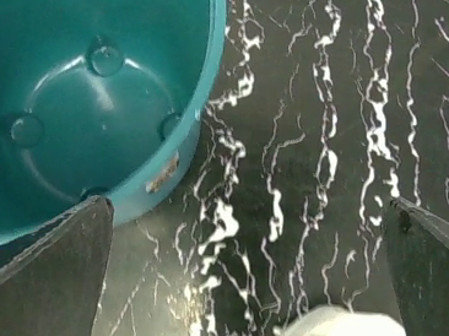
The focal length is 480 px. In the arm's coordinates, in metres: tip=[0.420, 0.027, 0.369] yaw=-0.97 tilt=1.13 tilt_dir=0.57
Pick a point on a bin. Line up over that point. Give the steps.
Bin: pixel (126, 136)
Going straight down, the gripper lands at: (227, 255)
Offset right in the image ≈ -0.106 m
Offset up in the image ≈ 0.121 m
Image right, in the arm's axes = (cos(yaw), sin(yaw)) = (cos(-0.97), sin(-0.97)) = (0.565, -0.825)
Image up, in the arm's axes = (-sin(yaw), cos(yaw)) = (0.825, 0.565)
Move = offset right * image right + offset up * image up = -0.106 * (0.565, -0.825) + 0.121 * (0.825, 0.565) = (0.040, 0.156) m
Goal = tip + move = (0.420, 0.027) + (0.040, 0.156) = (0.460, 0.183) m
Distance to move = sqrt(0.040^2 + 0.156^2) = 0.161 m
Lined up before the move (within 0.02 m)? 0.161 >= 0.02, so no
